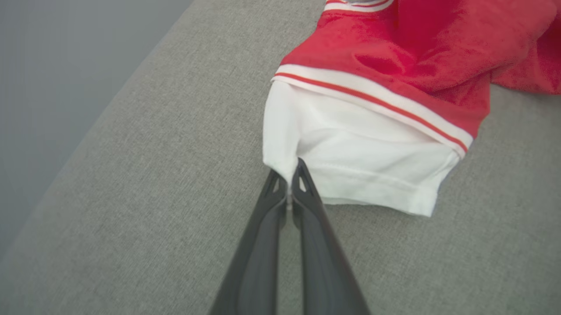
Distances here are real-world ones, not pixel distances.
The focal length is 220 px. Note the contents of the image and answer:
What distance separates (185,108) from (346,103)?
0.453 feet

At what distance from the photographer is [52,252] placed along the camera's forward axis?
170mm

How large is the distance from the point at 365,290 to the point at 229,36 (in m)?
0.24

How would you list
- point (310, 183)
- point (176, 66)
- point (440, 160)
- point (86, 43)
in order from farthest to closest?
point (86, 43) → point (176, 66) → point (440, 160) → point (310, 183)

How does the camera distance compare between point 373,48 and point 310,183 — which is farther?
point 373,48

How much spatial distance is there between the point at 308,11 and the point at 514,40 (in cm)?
16.0

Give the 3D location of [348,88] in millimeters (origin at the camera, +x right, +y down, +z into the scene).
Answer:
(45, -41, 140)

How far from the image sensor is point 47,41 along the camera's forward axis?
29.1 centimetres

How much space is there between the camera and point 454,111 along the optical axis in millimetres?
139

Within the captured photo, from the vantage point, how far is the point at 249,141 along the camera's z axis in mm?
173

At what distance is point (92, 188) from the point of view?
18.2 centimetres

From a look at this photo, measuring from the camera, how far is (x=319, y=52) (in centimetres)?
15.8

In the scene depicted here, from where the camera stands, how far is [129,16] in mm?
369

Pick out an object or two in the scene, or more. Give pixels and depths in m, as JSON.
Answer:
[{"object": "white sleeve", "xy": [363, 162], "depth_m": 0.121}]

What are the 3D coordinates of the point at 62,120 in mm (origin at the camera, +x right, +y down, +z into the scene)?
(-385, -53, 360)

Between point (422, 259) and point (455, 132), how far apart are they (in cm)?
8.8

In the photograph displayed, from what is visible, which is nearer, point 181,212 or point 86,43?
point 181,212

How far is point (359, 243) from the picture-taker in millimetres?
145
